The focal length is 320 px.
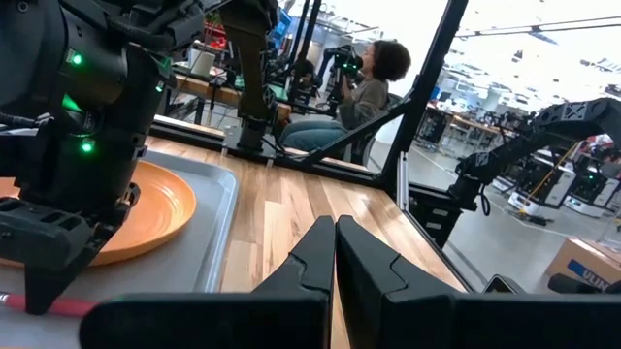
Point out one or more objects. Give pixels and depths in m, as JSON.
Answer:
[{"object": "table", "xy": [291, 208], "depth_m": 0.570}]

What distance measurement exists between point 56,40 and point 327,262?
0.18 m

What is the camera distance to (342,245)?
0.283 feet

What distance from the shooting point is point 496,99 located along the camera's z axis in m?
4.92

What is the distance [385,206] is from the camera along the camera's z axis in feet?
2.36

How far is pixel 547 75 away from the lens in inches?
178.85

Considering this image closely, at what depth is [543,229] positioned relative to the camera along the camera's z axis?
167.67 inches

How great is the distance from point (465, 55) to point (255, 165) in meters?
5.19

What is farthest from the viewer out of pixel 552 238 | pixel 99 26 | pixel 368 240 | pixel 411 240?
pixel 552 238

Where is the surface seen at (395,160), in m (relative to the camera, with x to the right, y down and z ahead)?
(0.211, -0.043, 0.805)

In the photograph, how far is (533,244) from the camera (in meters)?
3.58

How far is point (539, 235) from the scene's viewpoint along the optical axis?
155.10 inches

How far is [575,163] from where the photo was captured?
4868mm

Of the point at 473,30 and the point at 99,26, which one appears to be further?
the point at 473,30

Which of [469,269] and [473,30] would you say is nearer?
[469,269]

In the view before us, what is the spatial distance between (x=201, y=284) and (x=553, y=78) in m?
5.76

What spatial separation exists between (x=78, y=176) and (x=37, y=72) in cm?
6.3

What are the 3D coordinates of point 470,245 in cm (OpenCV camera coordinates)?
(152.2, 66.6, 302.5)
